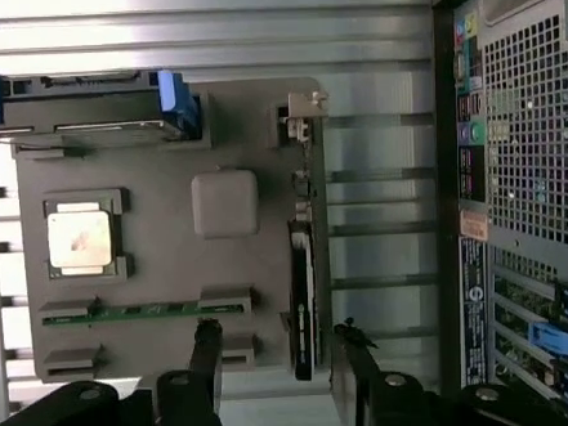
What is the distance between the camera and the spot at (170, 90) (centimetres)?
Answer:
Approximately 19.6 centimetres.
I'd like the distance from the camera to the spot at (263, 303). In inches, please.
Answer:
14.7 inches.
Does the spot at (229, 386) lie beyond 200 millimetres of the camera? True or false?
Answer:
true
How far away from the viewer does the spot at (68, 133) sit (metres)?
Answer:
Approximately 0.214 metres.
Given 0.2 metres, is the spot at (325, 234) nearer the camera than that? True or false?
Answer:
false
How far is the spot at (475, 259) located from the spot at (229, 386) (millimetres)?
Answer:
Best guess: 203 millimetres.
